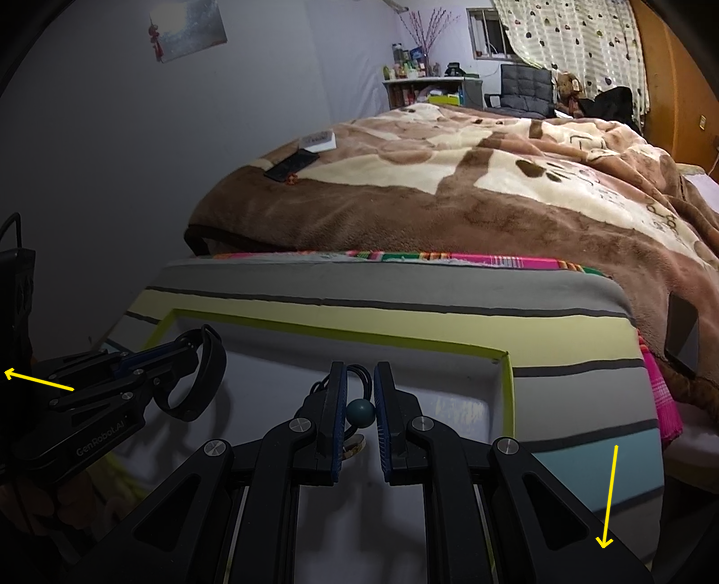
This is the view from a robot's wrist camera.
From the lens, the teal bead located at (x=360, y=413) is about 10.5cm away.
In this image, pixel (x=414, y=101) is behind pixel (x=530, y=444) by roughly 176.4cm.
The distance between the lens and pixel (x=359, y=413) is 10.5cm.
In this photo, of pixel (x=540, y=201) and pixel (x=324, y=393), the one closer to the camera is pixel (x=324, y=393).
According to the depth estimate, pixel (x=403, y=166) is 58.9cm from the camera.
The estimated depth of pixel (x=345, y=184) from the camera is 58.5cm.
